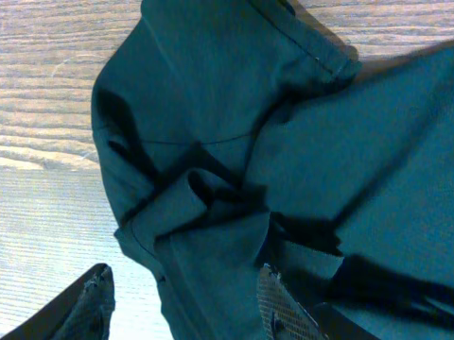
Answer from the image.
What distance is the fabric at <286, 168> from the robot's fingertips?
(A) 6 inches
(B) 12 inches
(A)
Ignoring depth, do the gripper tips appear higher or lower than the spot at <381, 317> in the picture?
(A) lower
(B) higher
(B)
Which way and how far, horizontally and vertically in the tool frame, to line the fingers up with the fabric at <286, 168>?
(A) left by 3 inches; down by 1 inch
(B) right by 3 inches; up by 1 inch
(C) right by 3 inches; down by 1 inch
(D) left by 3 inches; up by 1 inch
(C)
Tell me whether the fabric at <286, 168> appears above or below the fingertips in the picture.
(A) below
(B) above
(B)
